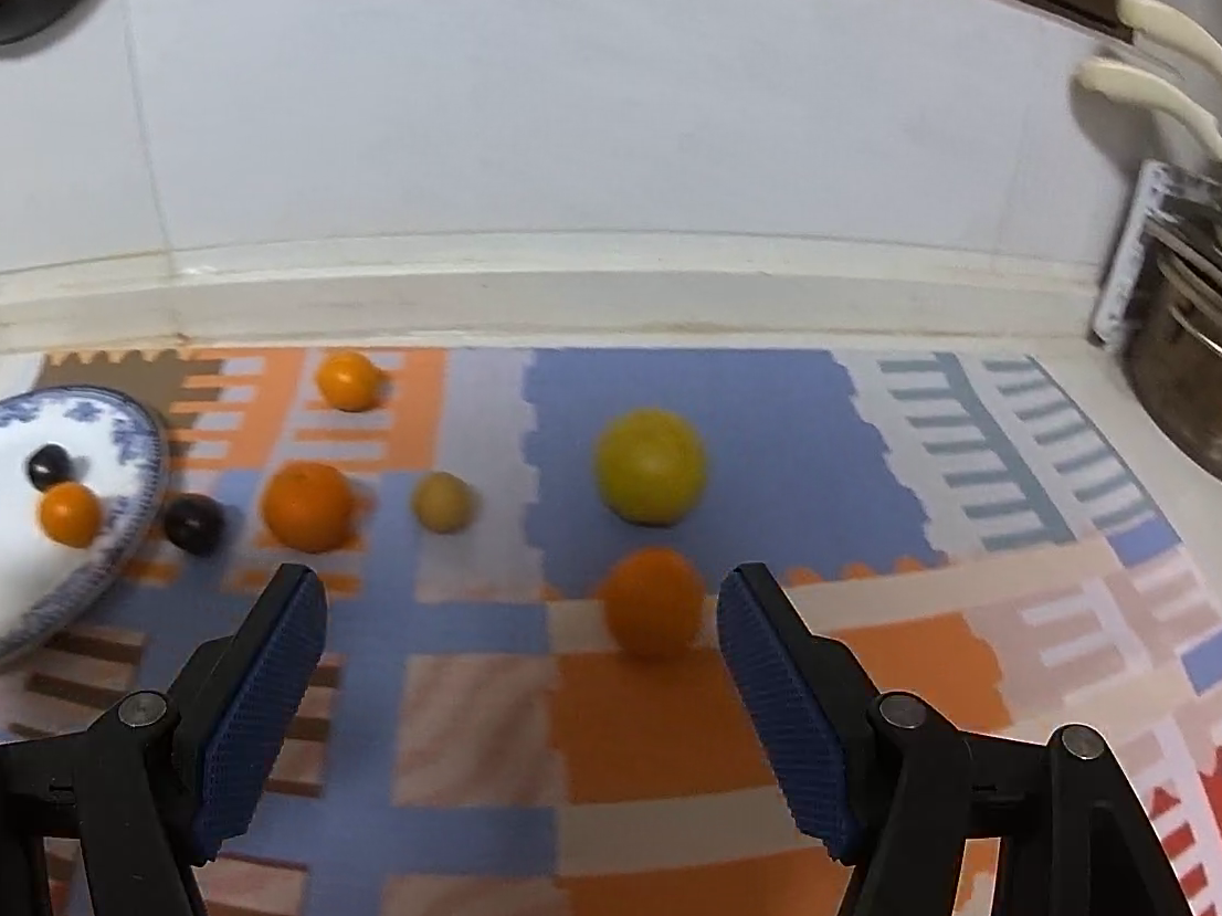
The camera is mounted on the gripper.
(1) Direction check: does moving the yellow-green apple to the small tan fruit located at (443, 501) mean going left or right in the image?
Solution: left
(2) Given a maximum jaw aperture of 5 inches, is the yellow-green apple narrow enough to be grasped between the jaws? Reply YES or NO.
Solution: YES
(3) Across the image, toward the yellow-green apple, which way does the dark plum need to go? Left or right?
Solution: right
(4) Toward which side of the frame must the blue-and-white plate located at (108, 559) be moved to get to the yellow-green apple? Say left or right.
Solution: right
